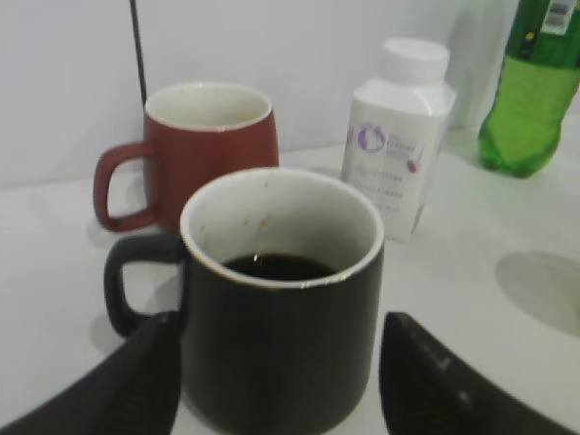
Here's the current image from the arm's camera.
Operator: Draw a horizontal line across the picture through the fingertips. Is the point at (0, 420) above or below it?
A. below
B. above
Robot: A.
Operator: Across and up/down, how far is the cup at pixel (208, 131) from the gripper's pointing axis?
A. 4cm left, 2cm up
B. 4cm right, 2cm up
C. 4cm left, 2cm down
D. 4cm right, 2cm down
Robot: A.
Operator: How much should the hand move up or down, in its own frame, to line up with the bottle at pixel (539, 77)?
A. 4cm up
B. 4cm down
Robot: A.
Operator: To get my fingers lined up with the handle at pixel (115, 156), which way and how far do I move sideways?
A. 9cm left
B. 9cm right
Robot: A.
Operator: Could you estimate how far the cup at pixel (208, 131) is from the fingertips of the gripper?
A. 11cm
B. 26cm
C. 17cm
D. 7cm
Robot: C.
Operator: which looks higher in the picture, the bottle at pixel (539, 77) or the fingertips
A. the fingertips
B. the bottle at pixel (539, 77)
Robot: B.
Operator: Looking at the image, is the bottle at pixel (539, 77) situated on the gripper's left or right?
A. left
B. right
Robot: B.
